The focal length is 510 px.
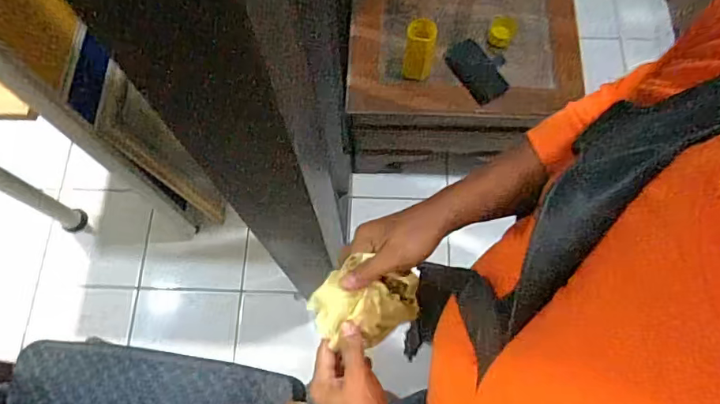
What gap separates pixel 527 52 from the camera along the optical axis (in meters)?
1.30

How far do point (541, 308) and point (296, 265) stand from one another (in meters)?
0.68

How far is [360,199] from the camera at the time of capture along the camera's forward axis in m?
1.56

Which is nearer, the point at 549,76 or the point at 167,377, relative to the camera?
the point at 167,377

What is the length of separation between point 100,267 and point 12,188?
1.204ft

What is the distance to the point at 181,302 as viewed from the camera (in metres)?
1.50

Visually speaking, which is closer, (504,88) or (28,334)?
(504,88)

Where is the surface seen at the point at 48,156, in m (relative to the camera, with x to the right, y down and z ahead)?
(-0.938, -0.137, 1.528)

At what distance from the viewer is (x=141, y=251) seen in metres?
1.56

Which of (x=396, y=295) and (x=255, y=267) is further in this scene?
(x=255, y=267)

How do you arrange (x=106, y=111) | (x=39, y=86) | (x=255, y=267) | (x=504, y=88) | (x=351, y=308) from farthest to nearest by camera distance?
(x=255, y=267), (x=504, y=88), (x=106, y=111), (x=39, y=86), (x=351, y=308)

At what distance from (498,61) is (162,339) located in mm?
1196

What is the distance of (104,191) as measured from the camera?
157.2 centimetres

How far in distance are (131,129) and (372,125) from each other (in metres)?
0.57

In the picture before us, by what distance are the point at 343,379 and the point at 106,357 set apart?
747mm

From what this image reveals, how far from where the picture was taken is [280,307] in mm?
1486

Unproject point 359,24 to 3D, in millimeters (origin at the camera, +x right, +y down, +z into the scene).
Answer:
(-1, -457, 1301)

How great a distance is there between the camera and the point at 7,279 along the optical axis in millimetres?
1615

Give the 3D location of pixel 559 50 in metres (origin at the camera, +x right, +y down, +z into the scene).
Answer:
(0.520, -0.394, 1.322)

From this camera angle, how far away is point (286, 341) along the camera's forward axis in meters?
1.45

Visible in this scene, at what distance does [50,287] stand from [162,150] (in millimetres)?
838

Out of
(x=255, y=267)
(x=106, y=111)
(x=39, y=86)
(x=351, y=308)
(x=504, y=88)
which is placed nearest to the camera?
(x=351, y=308)

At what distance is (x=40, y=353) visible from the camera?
1034mm
